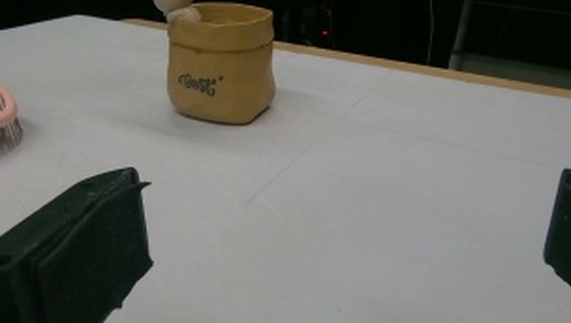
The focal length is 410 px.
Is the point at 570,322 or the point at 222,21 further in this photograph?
the point at 222,21

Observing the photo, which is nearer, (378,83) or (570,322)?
(570,322)

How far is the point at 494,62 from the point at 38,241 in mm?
1797

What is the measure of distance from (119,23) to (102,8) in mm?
1007

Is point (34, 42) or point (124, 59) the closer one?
point (124, 59)

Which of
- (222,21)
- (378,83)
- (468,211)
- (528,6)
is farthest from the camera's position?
(528,6)

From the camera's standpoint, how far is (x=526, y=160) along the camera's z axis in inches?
10.76

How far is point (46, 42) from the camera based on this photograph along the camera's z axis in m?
0.516

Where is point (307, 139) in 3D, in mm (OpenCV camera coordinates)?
(17, -16, 301)

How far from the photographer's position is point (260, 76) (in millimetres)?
313

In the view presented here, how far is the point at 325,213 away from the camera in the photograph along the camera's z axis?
225 mm

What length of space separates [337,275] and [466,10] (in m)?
1.614

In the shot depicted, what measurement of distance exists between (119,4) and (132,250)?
164.4 cm

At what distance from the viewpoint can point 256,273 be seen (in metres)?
0.187

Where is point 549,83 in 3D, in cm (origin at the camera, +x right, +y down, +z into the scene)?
(101.6, -30.0, 150.7)

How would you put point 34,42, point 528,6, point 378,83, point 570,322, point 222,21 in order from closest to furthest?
1. point 570,322
2. point 222,21
3. point 378,83
4. point 34,42
5. point 528,6

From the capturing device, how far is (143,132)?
310 millimetres

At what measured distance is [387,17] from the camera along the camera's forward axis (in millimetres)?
1722

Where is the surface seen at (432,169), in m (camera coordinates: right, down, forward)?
(0.097, 0.006, 0.263)

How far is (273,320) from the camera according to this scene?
0.541ft

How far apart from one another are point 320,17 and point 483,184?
200.5cm

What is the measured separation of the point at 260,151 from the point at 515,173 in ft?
0.561

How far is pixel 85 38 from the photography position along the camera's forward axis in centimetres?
53.7
